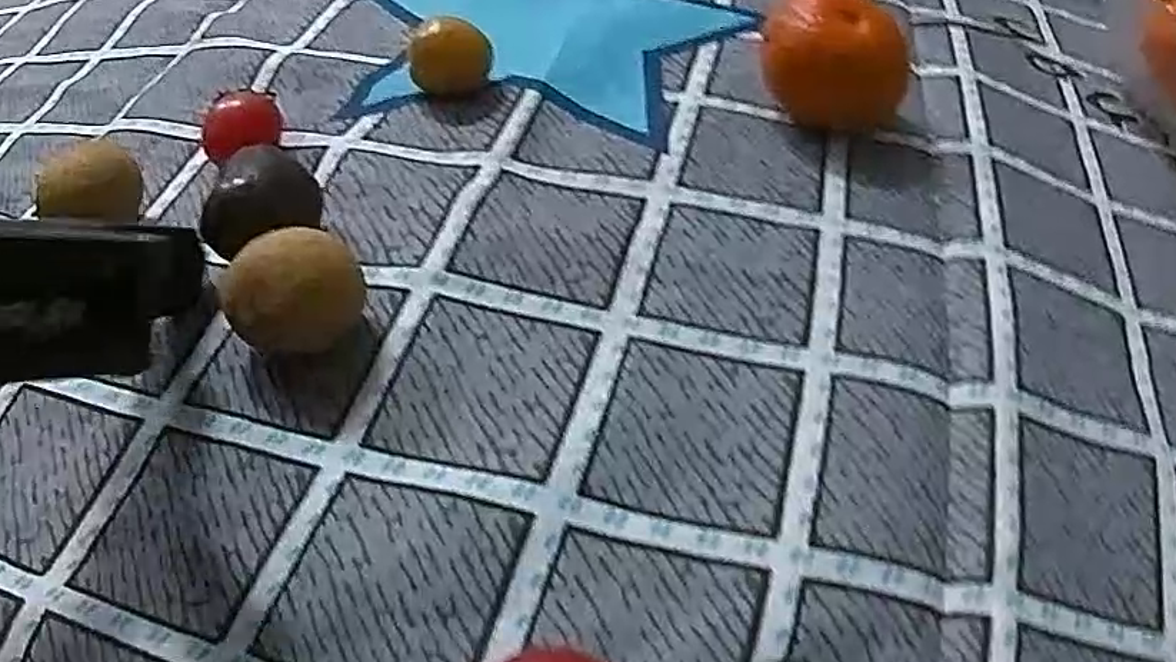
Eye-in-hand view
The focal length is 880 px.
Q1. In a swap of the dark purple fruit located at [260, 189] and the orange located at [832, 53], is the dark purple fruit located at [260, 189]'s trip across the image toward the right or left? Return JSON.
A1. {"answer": "right"}

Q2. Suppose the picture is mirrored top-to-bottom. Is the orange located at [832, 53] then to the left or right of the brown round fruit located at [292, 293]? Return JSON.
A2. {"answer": "right"}

